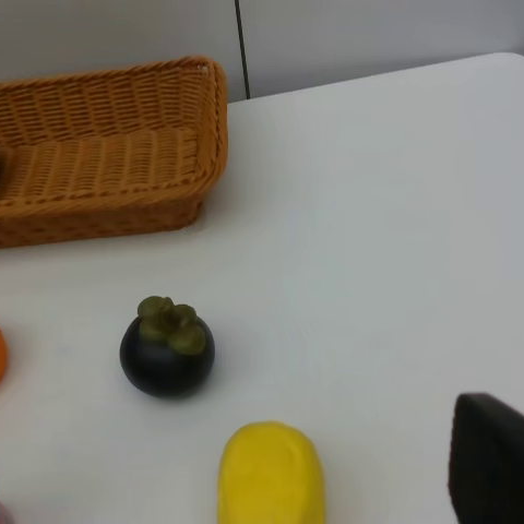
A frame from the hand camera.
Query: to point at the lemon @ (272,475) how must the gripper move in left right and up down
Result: 3.9 cm right, 15.3 cm down.
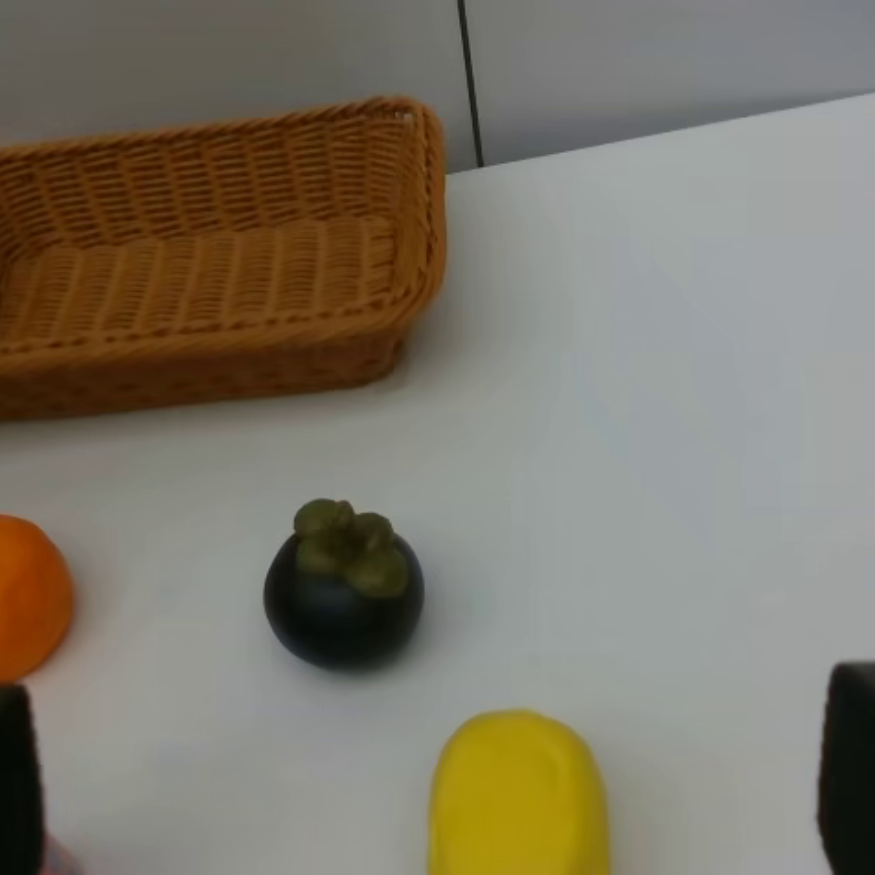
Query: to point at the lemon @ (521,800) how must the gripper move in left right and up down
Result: 3.9 cm right, 15.2 cm down.
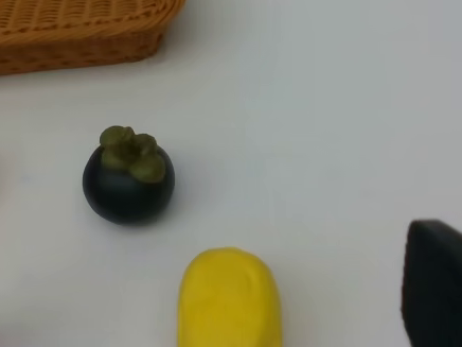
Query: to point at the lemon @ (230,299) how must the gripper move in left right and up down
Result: 3.9 cm right, 15.3 cm down.
